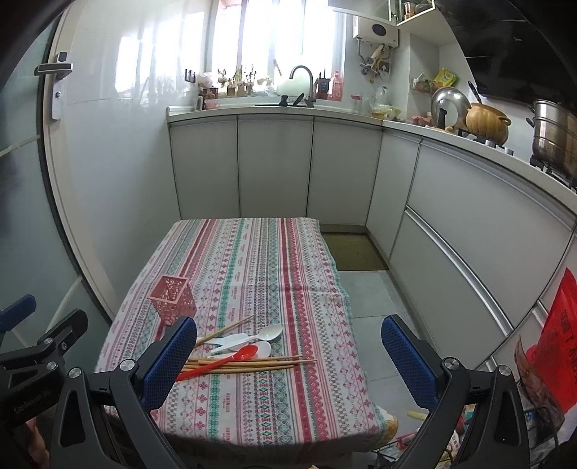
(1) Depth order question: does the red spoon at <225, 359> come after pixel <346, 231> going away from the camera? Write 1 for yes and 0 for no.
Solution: 0
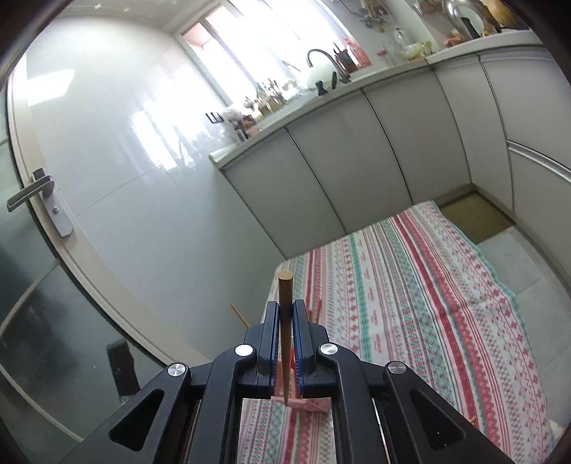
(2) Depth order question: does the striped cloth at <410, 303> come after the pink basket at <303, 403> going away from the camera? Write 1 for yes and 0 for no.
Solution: 1
